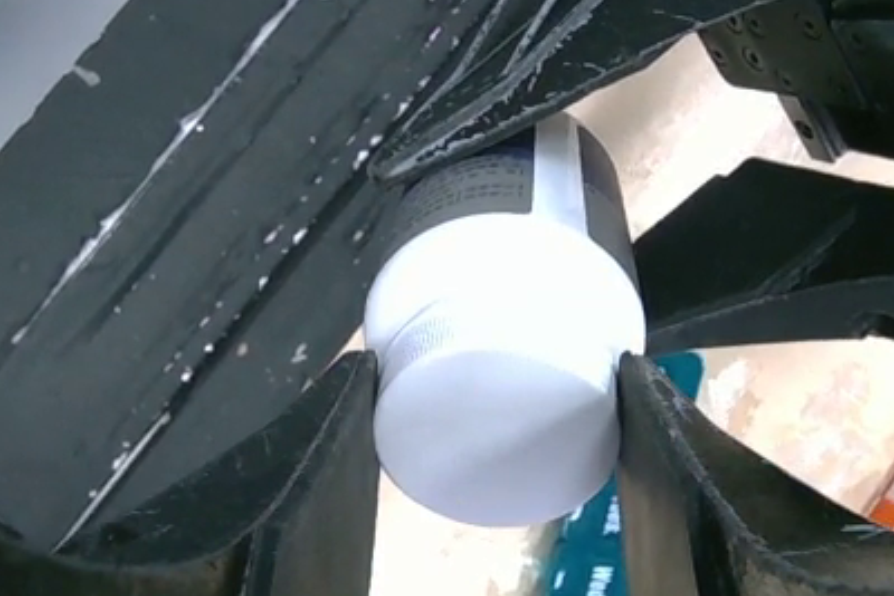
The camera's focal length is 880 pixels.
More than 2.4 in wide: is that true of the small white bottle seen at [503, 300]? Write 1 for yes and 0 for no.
0

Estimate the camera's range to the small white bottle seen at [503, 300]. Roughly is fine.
The depth is 14 cm.

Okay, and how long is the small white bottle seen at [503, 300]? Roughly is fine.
I make the small white bottle seen at [503, 300] about 7 cm.

